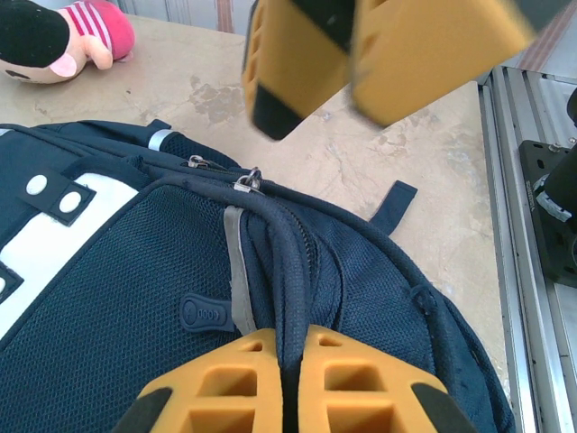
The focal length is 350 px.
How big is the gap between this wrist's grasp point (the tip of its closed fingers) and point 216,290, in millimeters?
57

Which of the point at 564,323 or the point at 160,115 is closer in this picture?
the point at 564,323

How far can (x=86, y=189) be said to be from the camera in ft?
0.69

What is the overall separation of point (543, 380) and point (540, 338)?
0.106ft

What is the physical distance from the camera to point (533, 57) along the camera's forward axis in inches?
21.48

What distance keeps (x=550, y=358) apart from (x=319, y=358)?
0.28m

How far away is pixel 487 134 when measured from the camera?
0.45m

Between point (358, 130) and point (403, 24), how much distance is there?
0.36m

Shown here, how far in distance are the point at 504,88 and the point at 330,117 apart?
0.955 ft

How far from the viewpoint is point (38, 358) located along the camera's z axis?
0.468 feet

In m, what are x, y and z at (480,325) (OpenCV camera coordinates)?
(0.154, 0.087, 0.274)

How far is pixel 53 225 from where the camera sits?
0.20 meters

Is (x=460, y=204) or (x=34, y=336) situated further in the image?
(x=460, y=204)

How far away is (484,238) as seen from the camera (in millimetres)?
332

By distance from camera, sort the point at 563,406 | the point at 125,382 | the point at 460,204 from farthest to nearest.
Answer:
the point at 460,204, the point at 563,406, the point at 125,382

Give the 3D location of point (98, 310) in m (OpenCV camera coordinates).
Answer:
(-0.080, 0.042, 0.150)

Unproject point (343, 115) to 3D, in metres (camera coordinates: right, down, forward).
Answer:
(0.076, -0.127, 0.450)

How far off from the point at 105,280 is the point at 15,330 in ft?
0.14

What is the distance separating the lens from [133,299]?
150 mm

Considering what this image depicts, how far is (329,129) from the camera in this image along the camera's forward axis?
0.43 m

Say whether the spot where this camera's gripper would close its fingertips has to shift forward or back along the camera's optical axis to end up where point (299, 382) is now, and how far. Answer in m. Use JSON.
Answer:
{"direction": "back", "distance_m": 0.029}

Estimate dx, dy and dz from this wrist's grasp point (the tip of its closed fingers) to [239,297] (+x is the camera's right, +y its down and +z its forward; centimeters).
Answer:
(-1.6, -0.6, 2.4)

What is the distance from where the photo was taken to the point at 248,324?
0.370 ft

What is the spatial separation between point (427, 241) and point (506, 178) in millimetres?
153

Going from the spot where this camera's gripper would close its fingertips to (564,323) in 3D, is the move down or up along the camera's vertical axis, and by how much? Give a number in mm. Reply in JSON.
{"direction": "down", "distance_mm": 54}

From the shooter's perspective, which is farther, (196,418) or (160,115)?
(160,115)

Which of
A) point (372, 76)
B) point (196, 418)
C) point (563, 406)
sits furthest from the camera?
point (563, 406)
